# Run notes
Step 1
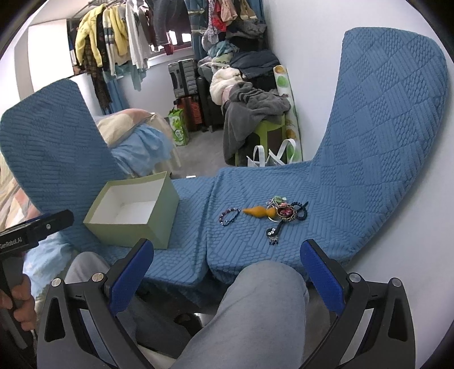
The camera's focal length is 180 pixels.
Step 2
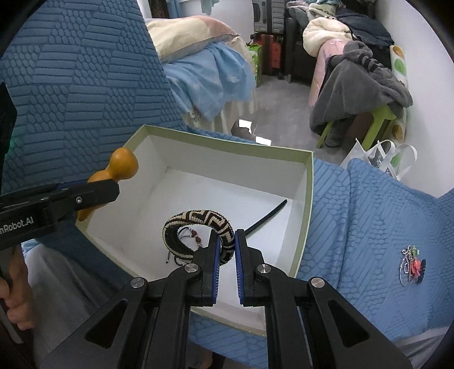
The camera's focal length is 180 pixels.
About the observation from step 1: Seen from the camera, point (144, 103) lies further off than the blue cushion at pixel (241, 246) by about 1.739 metres.
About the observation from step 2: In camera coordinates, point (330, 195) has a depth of 0.254 metres.
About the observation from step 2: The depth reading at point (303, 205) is 0.163 metres.
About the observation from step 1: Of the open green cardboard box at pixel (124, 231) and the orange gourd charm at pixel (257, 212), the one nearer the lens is the open green cardboard box.
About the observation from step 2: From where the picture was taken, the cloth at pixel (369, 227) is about 0.214 metres away.
